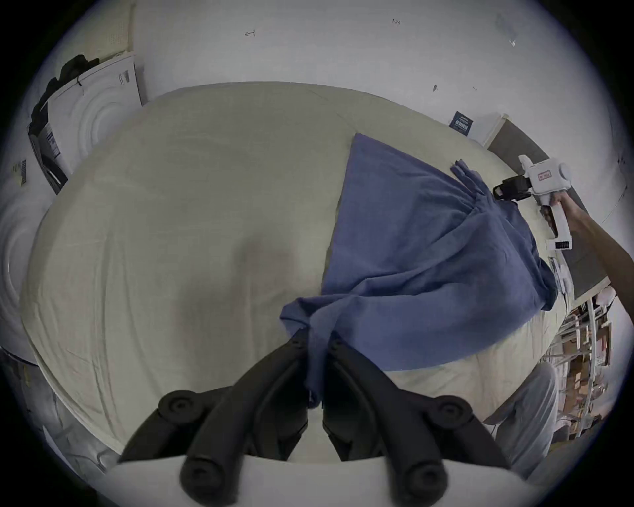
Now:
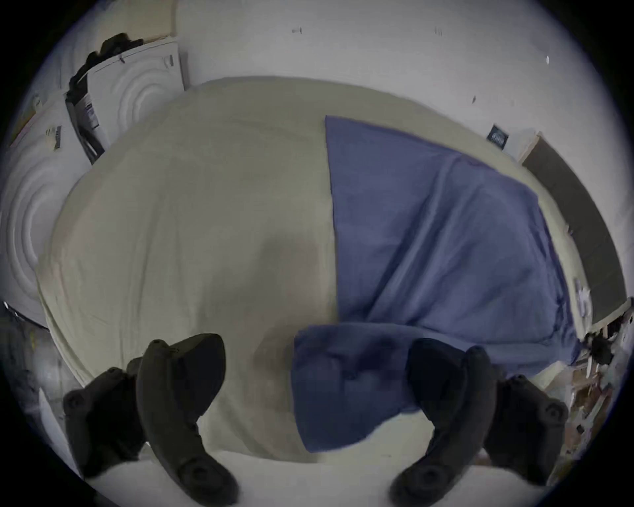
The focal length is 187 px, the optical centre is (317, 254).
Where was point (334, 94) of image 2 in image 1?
[286, 97]
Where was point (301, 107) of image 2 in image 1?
[247, 117]
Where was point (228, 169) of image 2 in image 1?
[166, 199]
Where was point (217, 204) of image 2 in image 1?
[156, 239]
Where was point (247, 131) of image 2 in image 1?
[188, 152]
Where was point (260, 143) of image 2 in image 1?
[199, 164]
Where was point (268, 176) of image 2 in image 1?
[202, 202]
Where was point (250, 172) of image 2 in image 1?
[186, 199]
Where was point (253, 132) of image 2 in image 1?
[194, 152]
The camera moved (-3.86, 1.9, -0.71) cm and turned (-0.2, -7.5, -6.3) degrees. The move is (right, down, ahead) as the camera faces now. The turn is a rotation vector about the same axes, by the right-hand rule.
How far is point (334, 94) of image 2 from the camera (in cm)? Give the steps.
Same point in image 1: (286, 97)
Lens distortion: too large to triangulate
Depth by eye: about 42.8 cm
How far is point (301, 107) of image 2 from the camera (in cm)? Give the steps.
Same point in image 1: (247, 117)
Lens distortion: too large to triangulate
Depth by eye: about 32.0 cm
